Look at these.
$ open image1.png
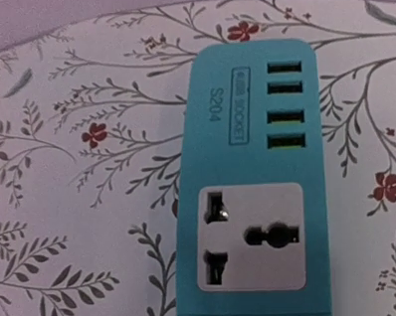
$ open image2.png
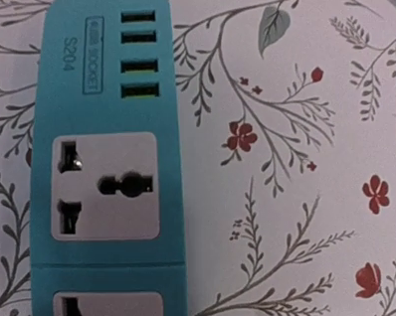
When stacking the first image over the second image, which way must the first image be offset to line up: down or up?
up
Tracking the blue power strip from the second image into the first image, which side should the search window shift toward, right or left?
right
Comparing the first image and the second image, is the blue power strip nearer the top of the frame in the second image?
yes
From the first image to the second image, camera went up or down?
down
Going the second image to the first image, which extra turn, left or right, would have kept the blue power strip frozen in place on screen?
right
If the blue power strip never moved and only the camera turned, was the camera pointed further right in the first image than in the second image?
no
